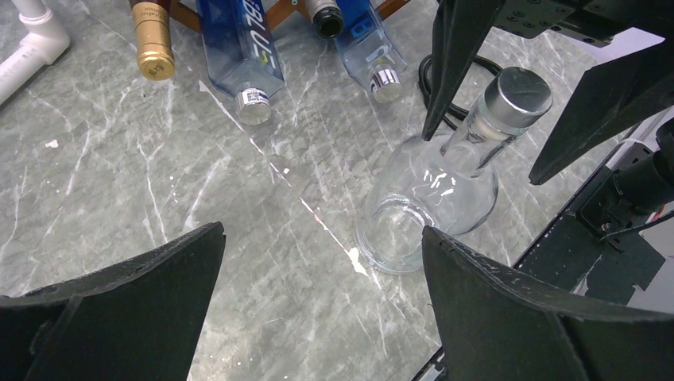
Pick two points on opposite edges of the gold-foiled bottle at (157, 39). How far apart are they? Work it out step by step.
Real size ≈ 2.6 cm
Edge pixels: (136, 40), (169, 39)
Size in the image = √((169 − 136)² + (40 − 39)²) = 33 px
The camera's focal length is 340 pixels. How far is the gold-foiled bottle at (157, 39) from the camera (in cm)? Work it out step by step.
Distance from the camera = focal length × real size / size in the image = 340 × 2.6 / 33 = 26.8 cm
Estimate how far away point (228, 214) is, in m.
0.373
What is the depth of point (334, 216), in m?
0.392
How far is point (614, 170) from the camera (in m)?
0.476
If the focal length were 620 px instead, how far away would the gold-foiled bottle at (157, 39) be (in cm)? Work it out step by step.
Distance from the camera = focal length × real size / size in the image = 620 × 2.6 / 33 = 48.8 cm
